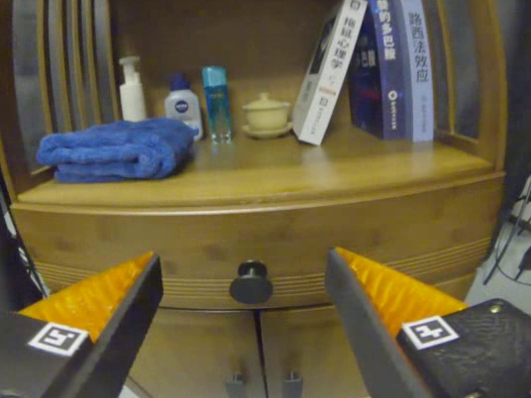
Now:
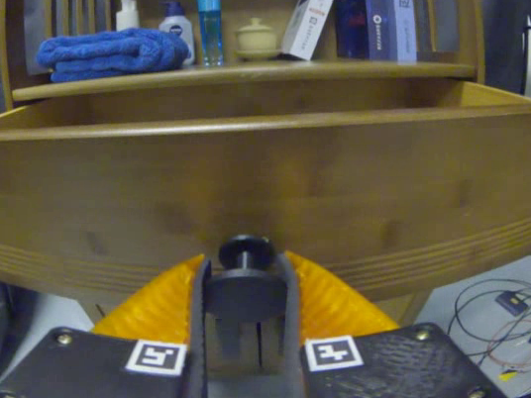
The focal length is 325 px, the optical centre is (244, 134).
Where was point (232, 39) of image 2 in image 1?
[240, 114]
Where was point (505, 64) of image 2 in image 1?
[527, 105]
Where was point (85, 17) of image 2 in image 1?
[87, 90]
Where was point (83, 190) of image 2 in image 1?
hidden
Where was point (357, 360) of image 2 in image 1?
on the gripper
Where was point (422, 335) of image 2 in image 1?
on the gripper
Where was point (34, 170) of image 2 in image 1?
hidden
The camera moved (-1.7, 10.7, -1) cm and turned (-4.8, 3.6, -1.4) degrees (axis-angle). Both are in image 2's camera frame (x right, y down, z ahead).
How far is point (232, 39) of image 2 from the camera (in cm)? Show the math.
Match in image 1: (240, 114)
Lens distortion: too large to triangulate
Depth by eye ≈ 62.8 cm
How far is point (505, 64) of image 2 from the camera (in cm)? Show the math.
Match in image 1: (527, 105)
Lens distortion: too large to triangulate
Depth by eye ≈ 71.8 cm
